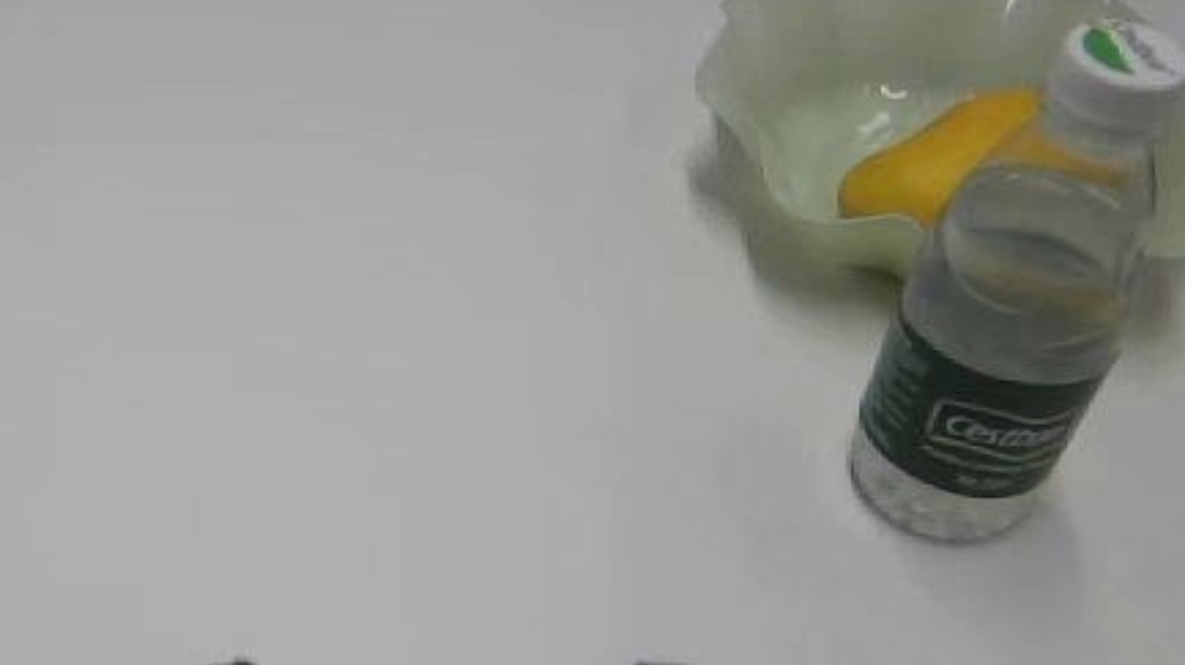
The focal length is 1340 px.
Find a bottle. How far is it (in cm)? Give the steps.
Pixel: (1000, 348)
Edges: (906, 529), (1155, 32)
Size in the image = sqrt((1155 - 906)^2 + (529 - 32)^2) = 556 px
Physical size ≈ 16.9 cm
Depth = focal length * physical size / size in the image = 1340 * 16.9 / 556 = 40.7 cm
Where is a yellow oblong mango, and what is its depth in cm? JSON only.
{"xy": [915, 176], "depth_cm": 51.3}
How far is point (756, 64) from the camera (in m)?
0.581
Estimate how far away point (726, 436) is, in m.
0.478
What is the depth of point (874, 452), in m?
0.441
